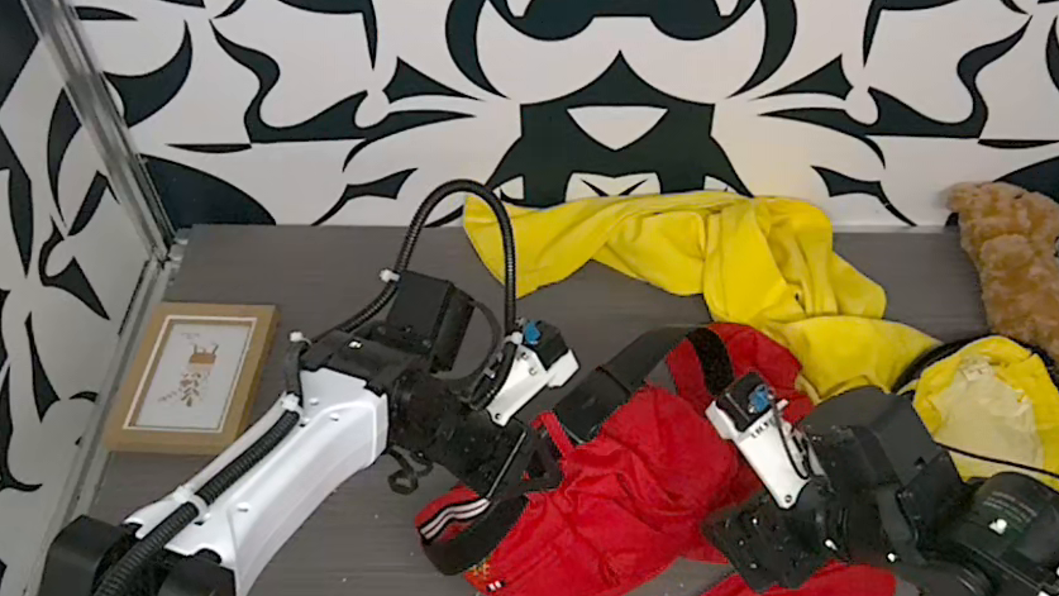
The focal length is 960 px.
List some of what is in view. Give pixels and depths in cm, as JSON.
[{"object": "wooden framed picture", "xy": [192, 380], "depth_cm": 106.6}, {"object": "brown teddy bear", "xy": [1033, 289], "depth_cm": 106.9}]
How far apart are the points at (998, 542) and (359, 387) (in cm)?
39.0
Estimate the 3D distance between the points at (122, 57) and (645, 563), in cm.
77.7
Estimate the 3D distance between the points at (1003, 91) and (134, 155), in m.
1.03
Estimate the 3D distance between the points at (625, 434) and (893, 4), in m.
0.56
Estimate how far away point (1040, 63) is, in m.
1.09
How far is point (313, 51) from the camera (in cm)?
106.5
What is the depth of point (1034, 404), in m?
1.05
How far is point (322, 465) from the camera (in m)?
0.57
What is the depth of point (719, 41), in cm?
105.9
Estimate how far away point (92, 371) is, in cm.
114.1
